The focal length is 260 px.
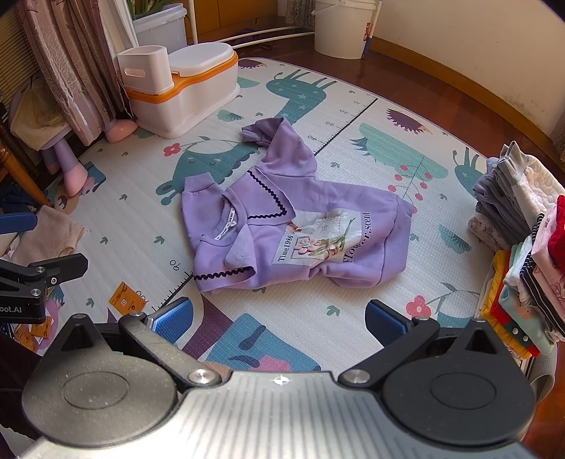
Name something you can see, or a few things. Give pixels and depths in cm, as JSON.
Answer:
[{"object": "play mat", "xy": [141, 226], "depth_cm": 57.2}]

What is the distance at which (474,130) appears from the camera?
0.829 meters

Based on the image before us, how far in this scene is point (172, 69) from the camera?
0.663 m

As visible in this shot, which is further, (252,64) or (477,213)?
(252,64)

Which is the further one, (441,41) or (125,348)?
(441,41)

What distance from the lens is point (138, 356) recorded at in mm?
70

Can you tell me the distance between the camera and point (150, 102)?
2.052ft

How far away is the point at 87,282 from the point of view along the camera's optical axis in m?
0.494

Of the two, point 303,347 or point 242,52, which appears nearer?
point 303,347

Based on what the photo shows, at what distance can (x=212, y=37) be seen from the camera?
3.917 feet

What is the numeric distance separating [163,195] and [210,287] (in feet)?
1.025

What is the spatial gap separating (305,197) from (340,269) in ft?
0.655

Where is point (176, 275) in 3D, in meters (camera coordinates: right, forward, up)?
(-0.209, 0.508, -0.078)

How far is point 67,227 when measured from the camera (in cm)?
53.2

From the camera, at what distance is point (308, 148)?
649 mm

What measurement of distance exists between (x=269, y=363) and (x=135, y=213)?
0.477 meters

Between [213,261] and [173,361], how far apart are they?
0.412 meters

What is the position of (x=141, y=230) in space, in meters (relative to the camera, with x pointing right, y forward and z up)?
(-0.326, 0.566, 0.017)
